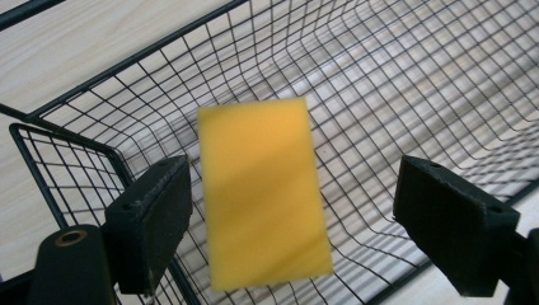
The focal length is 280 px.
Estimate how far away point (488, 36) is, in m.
0.216
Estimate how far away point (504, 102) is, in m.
0.207
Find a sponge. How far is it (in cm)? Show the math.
Position in the image: (261, 191)
Edge pixels: (250, 102), (273, 284)
Span in the image = √((273 - 250)² + (284 - 102)²) = 183 px
Real span ≈ 10.5 cm
Distance from the camera = focal length × real span / span in the image = 280 × 10.5 / 183 = 16.1 cm
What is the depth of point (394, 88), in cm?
20.8
